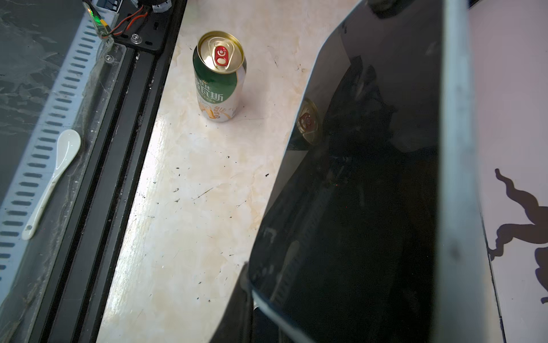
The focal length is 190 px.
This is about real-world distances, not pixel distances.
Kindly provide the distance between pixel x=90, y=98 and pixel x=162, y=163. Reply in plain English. It's about 13.3 centimeters.
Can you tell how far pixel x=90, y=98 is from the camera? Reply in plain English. Close to 27.8 centimeters.
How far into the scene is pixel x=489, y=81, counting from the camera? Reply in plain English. The camera is 49.5 centimeters from pixel x=489, y=81.
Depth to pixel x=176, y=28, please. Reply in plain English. Around 34.4 centimeters.
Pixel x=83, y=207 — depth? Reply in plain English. It's about 25.0 centimeters away.
